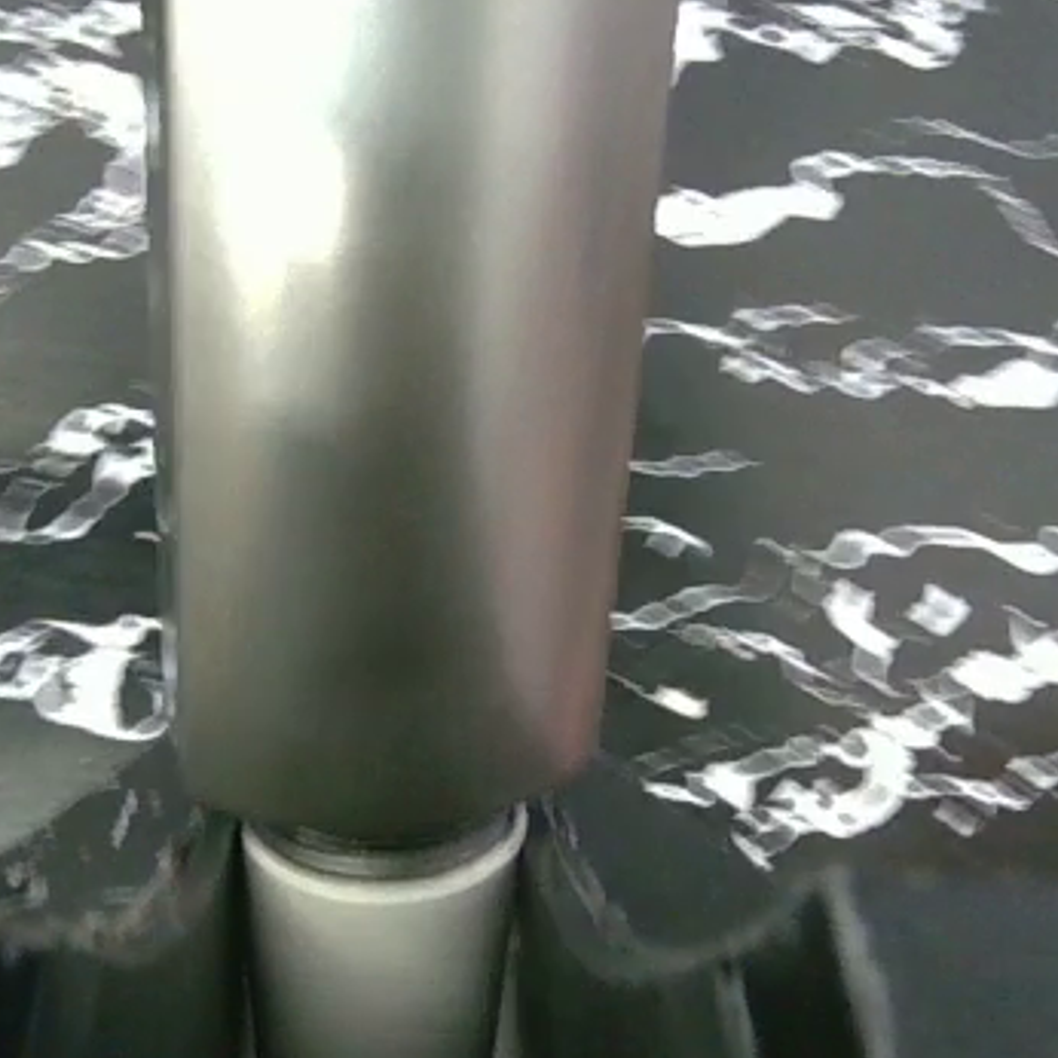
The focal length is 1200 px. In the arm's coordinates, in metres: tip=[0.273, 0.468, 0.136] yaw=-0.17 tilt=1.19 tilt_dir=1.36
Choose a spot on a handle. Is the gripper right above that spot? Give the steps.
Handle: pixel (417, 282)
Going straight down, the gripper lands at: (383, 664)
Offset right in the image ≈ -0.006 m (measured parallel to the ground, though from here the point appears right of the landing spot)
Offset up in the image ≈ 0.005 m
Image right, in the arm's axes = (cos(yaw), sin(yaw)) = (cos(-0.17), sin(-0.17)) = (0.986, -0.169)
Image up, in the arm's axes = (-sin(yaw), cos(yaw)) = (0.169, 0.986)
Move = offset right × image right + offset up × image up = -0.006 × (0.986, -0.169) + 0.005 × (0.169, 0.986) = (-0.005, 0.006) m
New position = tip + move = (0.273, 0.468) + (-0.005, 0.006) = (0.268, 0.474) m
Length of the move = √((-0.005)² + 0.006²) = 0.008 m
Lined up (within 0.02 m)? 0.008 < 0.02, so yes
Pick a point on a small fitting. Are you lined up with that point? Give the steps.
Small fitting: pixel (380, 937)
Going straight down, the gripper lands at: (383, 664)
Offset right in the image ≈ -0.005 m
Offset up in the image ≈ -0.031 m
Image right, in the arm's axes = (cos(yaw), sin(yaw)) = (cos(-0.17), sin(-0.17)) = (0.986, -0.169)
Image up, in the arm's axes = (-sin(yaw), cos(yaw)) = (0.169, 0.986)
Move = offset right × image right + offset up × image up = -0.005 × (0.986, -0.169) + (-0.031) × (0.169, 0.986) = (-0.010, -0.030) m
New position = tip + move = (0.273, 0.468) + (-0.010, -0.030) = (0.263, 0.438) m
Length of the move = √((-0.010)² + (-0.030)²) = 0.032 m
Lined up (within 0.02 m)? 0.032 ≥ 0.02, so no
